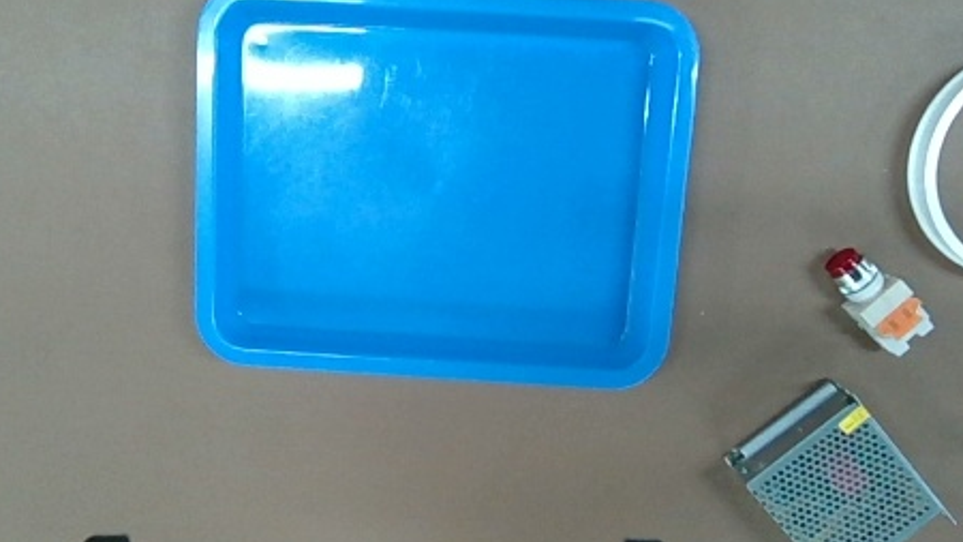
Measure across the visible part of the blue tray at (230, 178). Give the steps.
Actual size ≈ 33.0 cm
Edges: (198, 167), (683, 199)
Size in pixels = √((683 − 198)² + (199 − 167)²) = 486 px
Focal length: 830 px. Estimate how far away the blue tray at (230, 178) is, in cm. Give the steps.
Depth = focal length × actual size / size in pixels = 830 × 33.0 / 486 = 56.4 cm
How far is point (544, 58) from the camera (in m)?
0.576
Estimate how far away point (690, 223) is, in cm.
59.4
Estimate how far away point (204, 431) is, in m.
0.629
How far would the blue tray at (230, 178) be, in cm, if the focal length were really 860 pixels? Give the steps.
Depth = focal length × actual size / size in pixels = 860 × 33.0 / 486 = 58.4 cm
